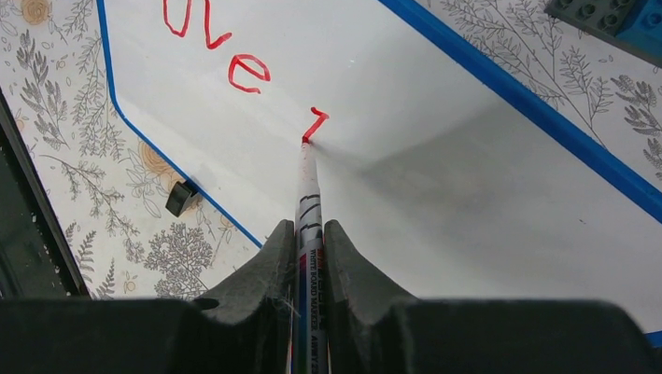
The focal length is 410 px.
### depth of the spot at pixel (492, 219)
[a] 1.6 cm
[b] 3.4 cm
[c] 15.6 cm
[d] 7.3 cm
[c]

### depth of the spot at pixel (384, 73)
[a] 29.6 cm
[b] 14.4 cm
[b]

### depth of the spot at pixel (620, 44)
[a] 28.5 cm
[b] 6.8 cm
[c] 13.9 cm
[a]

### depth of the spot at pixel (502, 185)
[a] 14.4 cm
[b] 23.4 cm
[a]

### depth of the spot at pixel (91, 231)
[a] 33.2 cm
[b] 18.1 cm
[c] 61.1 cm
[a]

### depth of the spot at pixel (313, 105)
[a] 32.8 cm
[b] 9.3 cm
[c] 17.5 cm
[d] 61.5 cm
[c]

